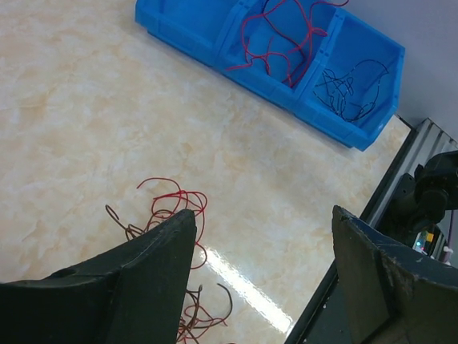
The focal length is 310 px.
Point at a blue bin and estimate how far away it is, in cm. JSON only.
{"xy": [365, 62], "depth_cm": 66.5}
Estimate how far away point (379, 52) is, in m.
0.642
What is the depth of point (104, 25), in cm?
52.8
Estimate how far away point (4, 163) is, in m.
0.371
